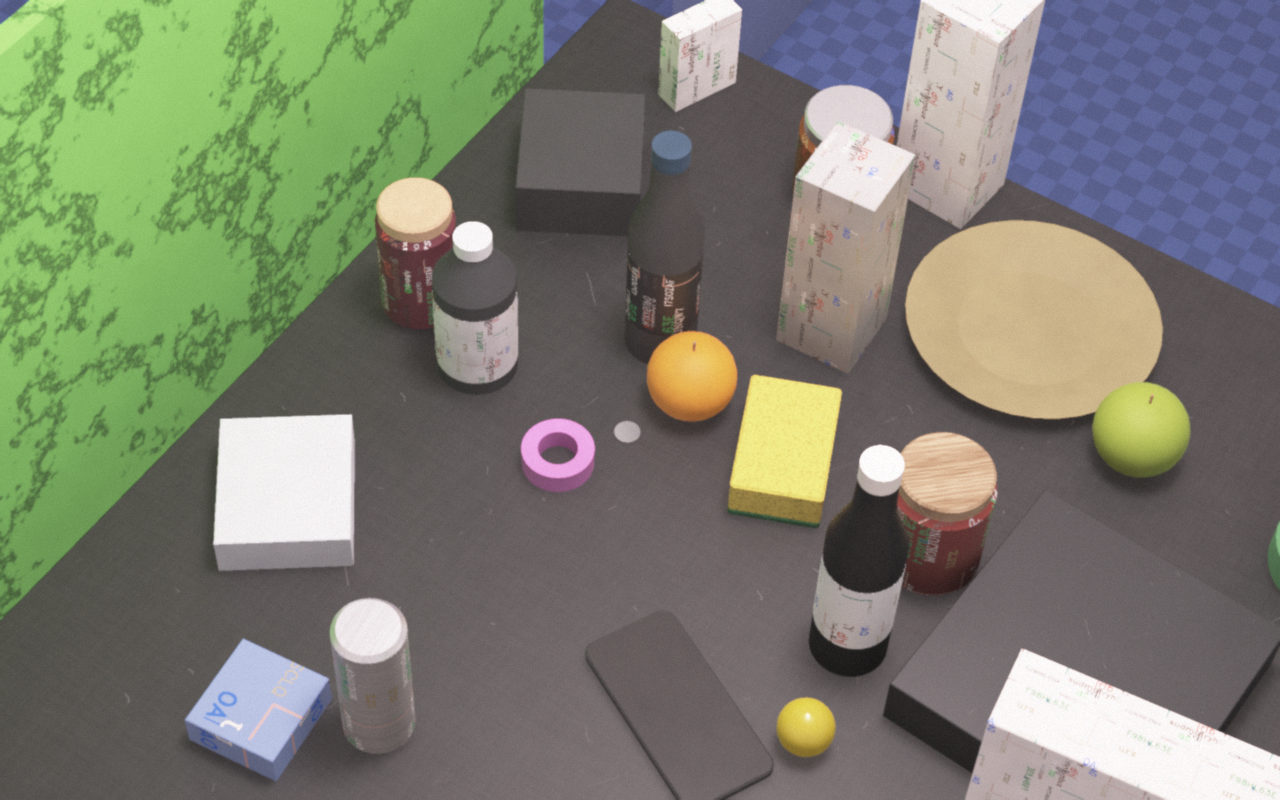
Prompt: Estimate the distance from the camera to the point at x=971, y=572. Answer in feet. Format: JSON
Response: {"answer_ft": 5.9}

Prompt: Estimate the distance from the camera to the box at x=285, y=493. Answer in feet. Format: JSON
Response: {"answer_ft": 5.9}

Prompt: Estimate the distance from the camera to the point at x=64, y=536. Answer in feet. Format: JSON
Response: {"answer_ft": 6.5}

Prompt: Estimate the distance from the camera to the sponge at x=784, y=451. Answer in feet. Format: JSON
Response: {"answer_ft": 6.0}

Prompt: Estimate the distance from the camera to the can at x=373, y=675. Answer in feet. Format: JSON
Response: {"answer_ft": 5.3}

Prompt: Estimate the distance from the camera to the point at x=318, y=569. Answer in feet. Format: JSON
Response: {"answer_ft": 5.9}

